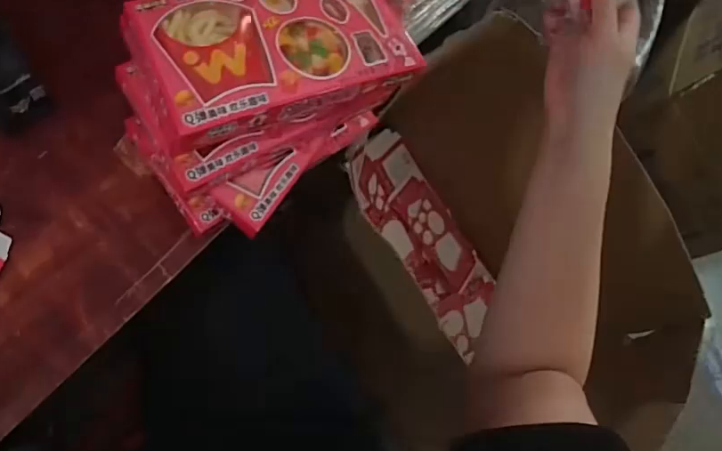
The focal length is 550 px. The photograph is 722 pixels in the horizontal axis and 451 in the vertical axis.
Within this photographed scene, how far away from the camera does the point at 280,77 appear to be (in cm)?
37.3

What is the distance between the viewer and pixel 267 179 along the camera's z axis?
438 mm

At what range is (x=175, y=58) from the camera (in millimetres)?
358

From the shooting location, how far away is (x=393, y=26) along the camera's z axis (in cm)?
42.3

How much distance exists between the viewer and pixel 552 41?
0.400 m

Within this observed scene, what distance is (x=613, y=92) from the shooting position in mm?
372

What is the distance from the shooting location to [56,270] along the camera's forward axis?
15.81 inches

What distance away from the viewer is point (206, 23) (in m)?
0.378
